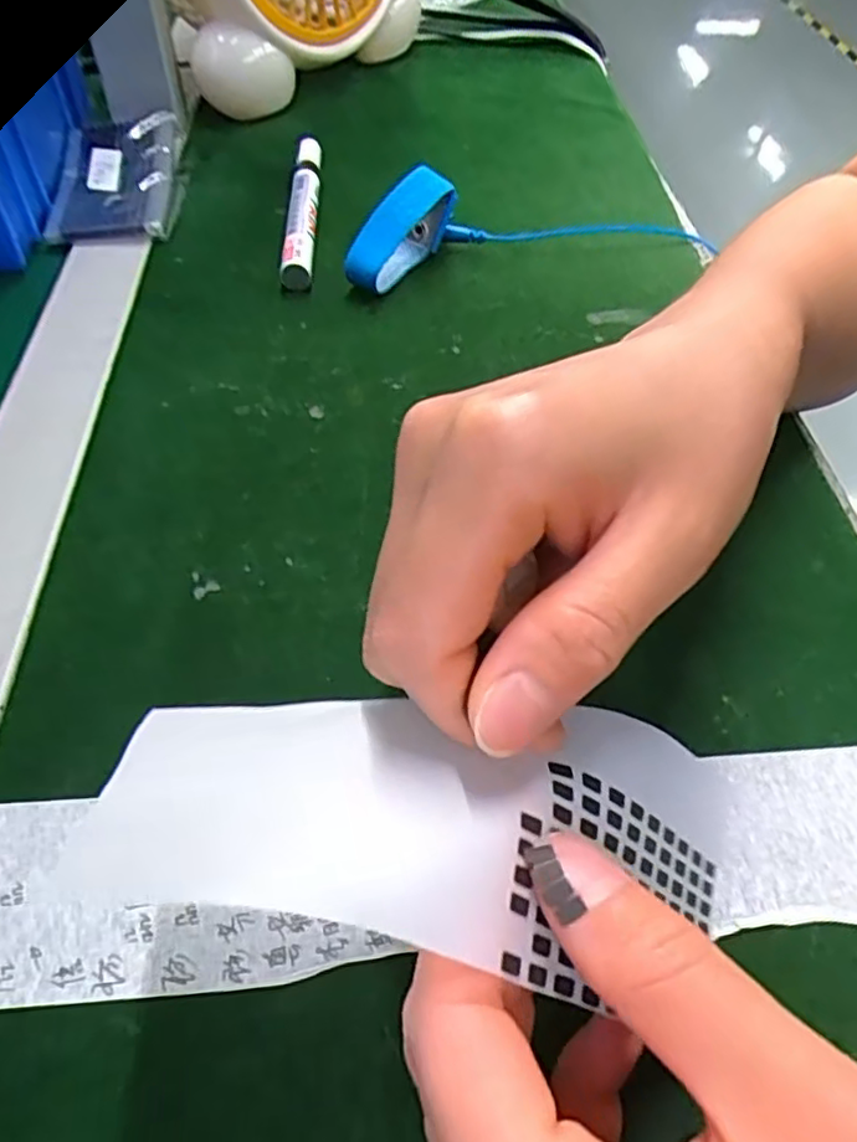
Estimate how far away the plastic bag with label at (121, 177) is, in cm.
40.6
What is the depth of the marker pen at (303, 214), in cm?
39.9
